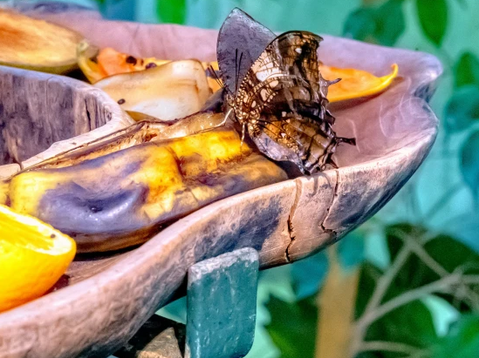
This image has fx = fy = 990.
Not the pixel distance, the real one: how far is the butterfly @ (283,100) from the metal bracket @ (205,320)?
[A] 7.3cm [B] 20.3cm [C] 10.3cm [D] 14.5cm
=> C
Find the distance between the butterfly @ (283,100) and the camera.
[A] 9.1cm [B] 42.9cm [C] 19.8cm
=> B
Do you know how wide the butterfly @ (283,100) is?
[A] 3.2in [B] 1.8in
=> B
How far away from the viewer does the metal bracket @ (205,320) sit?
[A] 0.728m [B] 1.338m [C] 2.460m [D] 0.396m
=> D
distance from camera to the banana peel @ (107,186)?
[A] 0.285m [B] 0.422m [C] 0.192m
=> B
